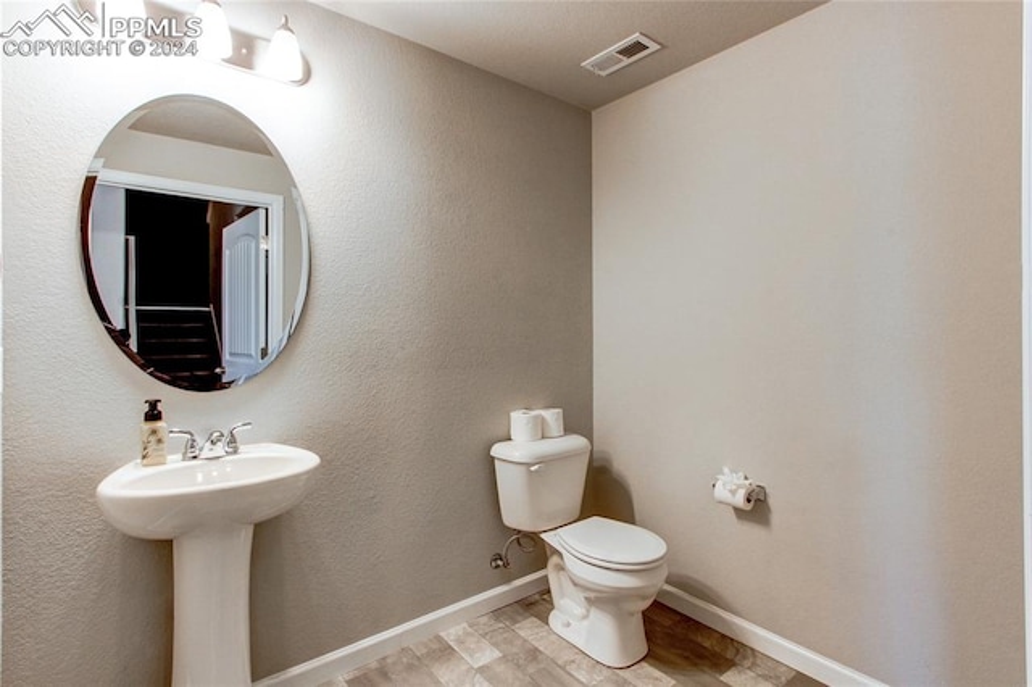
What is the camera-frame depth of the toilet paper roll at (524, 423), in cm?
223.0
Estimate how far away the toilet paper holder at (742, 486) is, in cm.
196.3
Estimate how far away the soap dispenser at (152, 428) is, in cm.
143.8
